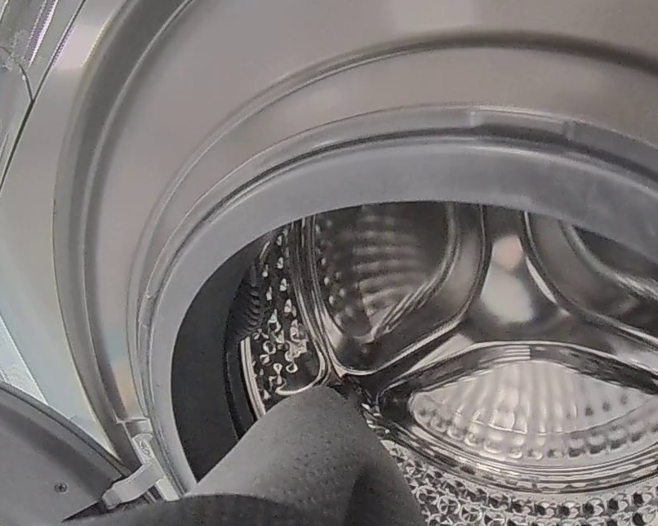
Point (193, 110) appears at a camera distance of six inches.
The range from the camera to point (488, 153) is four inches.
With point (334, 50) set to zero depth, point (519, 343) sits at eleven inches.
